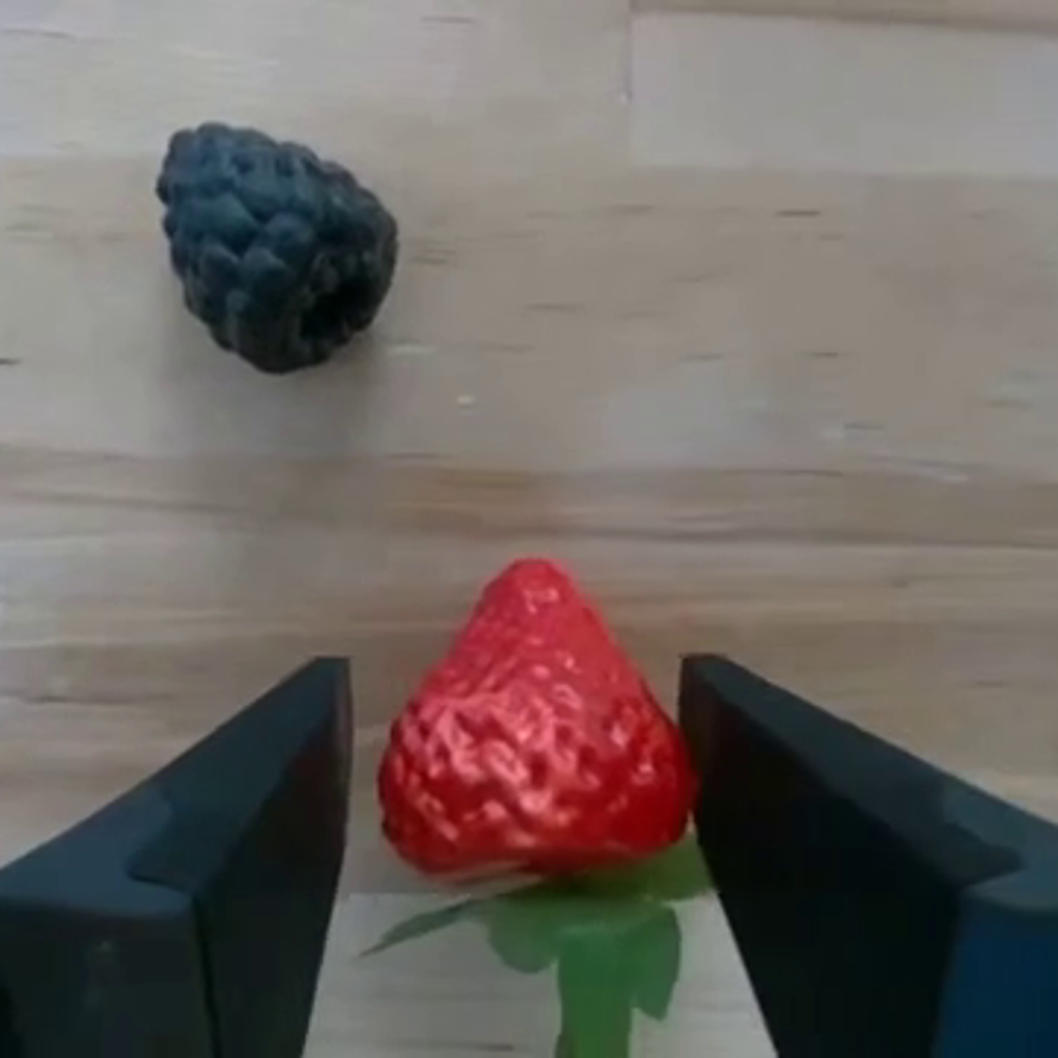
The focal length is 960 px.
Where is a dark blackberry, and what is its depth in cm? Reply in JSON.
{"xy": [274, 242], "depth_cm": 9.2}
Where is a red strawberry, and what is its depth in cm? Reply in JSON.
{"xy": [530, 730], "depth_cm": 9.4}
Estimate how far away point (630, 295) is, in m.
0.117
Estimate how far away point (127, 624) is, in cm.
11.9
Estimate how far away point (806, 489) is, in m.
0.119
